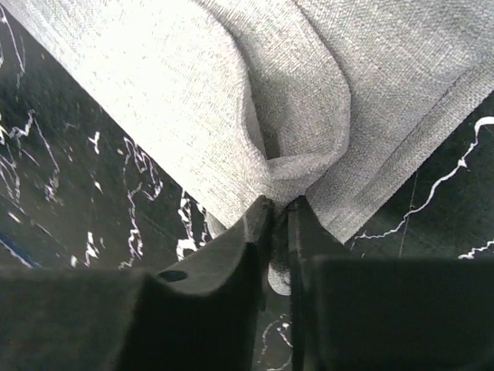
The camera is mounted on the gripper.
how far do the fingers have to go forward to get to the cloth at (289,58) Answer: Approx. 0.031 meters.
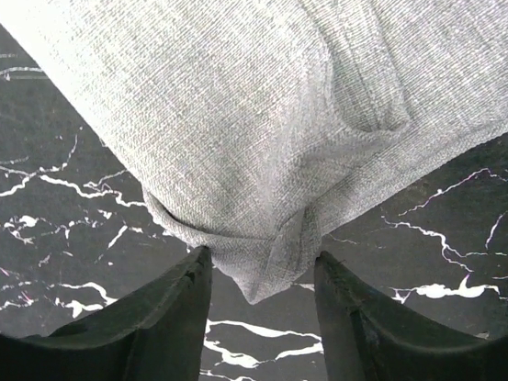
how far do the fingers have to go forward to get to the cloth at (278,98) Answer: Approx. 0.031 meters.
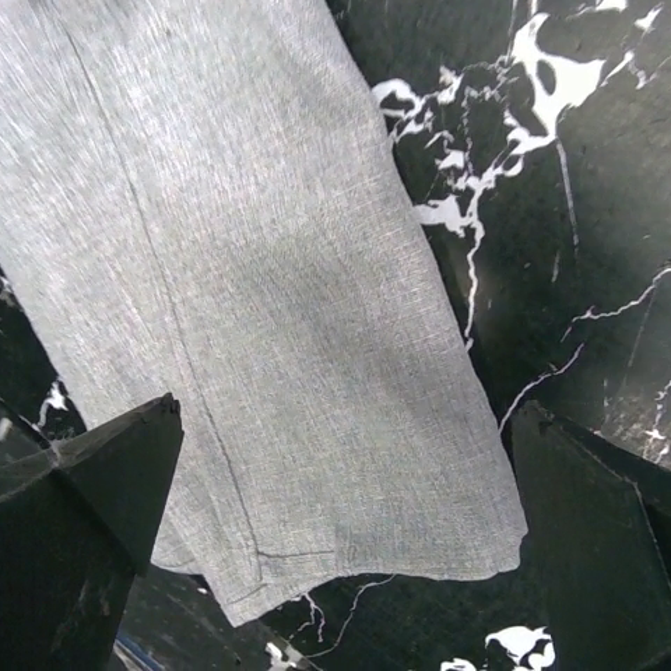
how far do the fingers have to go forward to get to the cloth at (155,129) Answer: Approx. 0.109 meters.
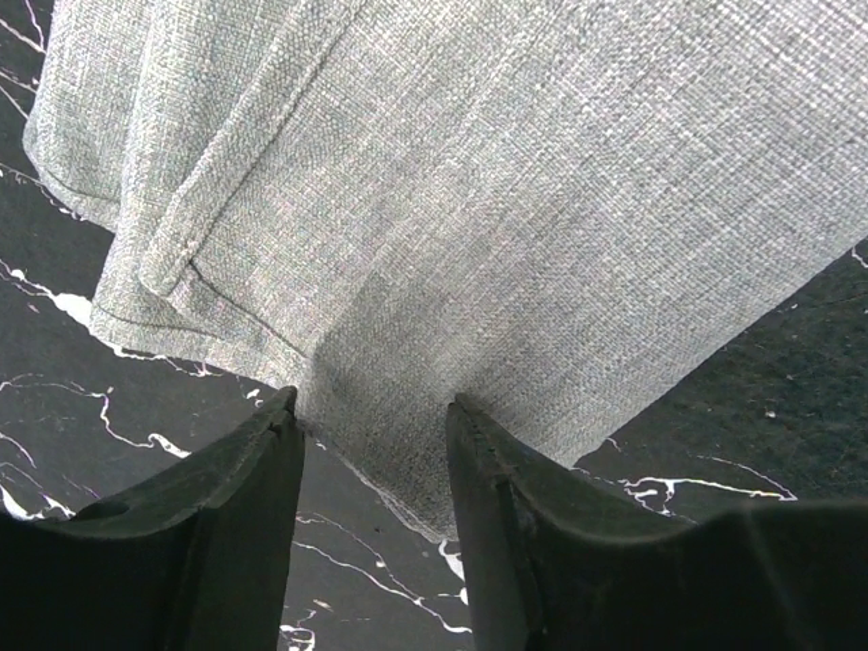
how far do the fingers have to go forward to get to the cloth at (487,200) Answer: Approx. 0.018 meters.
